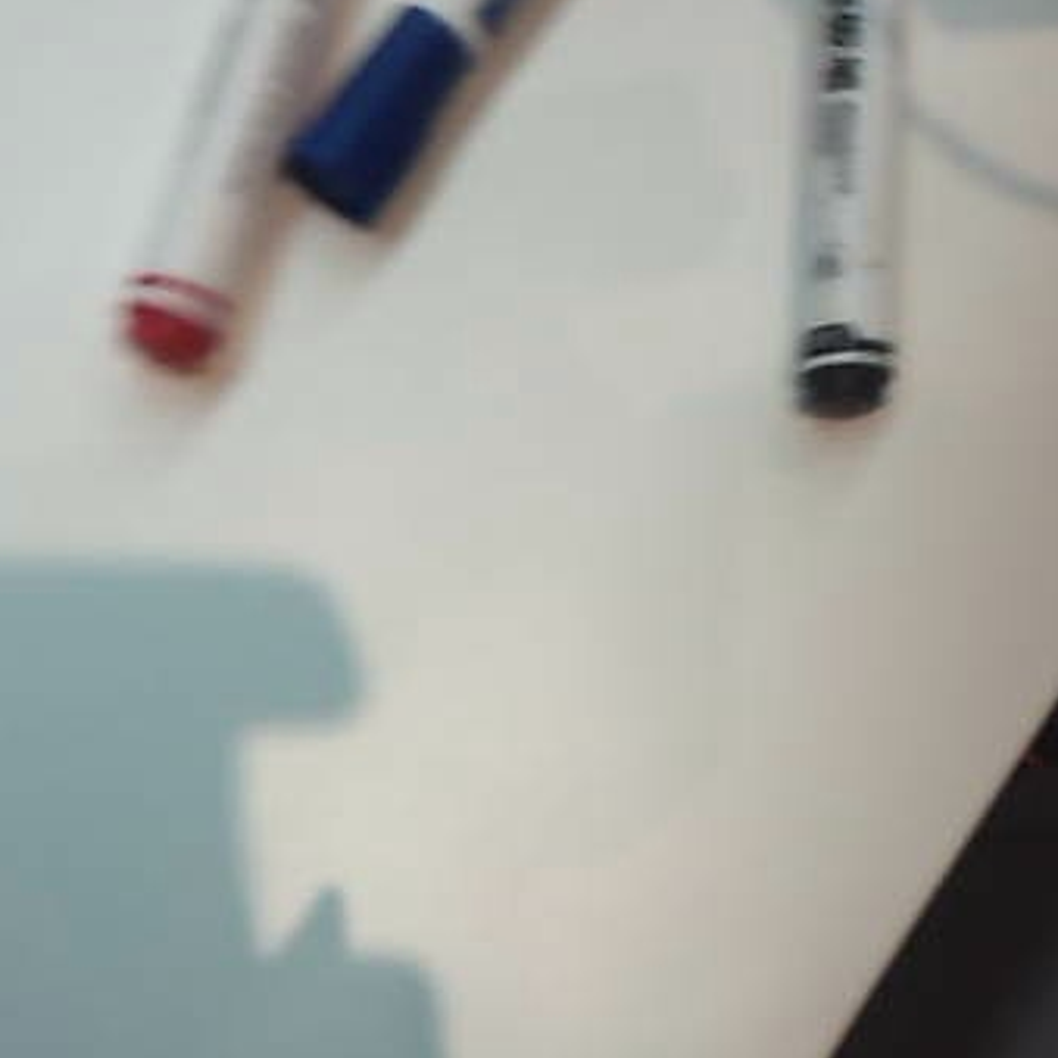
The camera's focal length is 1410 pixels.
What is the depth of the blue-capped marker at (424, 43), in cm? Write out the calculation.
Real span ≈ 1.4 cm
Edge pixels: (393, 20), (466, 73)
Span in pixels = √((466 − 393)² + (73 − 20)²) = 90 px
Distance = focal length × real span ÷ span in pixels = 1410 × 1.4 ÷ 90 = 21.9 cm
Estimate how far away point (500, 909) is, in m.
0.226
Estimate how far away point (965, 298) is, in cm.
24.8
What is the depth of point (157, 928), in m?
0.218
